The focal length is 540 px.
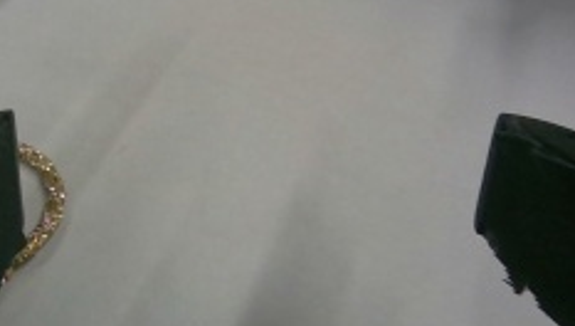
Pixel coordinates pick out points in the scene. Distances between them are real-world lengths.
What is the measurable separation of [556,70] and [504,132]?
16.0 cm

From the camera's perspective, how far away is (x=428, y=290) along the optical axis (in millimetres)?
164

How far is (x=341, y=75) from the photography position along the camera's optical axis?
20.4cm

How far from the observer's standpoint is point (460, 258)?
17.3 cm

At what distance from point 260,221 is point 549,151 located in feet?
0.296

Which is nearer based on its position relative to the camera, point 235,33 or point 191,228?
point 191,228

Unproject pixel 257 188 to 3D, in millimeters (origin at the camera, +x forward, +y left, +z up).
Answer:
(168, 10, -8)

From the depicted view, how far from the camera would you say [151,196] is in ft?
0.517

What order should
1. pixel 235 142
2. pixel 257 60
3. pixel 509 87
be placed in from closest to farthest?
pixel 235 142
pixel 257 60
pixel 509 87

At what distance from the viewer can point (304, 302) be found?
0.152m

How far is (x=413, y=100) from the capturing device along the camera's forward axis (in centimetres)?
20.5

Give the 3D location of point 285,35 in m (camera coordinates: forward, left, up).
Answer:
(0.209, 0.001, 0.050)

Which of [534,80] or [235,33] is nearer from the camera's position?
[235,33]

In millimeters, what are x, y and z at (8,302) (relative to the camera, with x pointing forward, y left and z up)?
(131, 71, -36)

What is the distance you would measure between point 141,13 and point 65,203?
0.086 metres

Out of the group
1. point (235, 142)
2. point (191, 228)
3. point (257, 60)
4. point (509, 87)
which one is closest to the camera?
point (191, 228)

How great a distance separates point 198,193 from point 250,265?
0.027 m

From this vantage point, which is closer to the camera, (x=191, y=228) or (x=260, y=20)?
(x=191, y=228)

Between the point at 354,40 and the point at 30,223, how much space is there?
139 mm

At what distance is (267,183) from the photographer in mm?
170

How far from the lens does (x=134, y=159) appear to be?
0.534 feet

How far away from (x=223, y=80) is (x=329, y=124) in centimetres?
4.0

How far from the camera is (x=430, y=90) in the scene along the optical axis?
210 millimetres
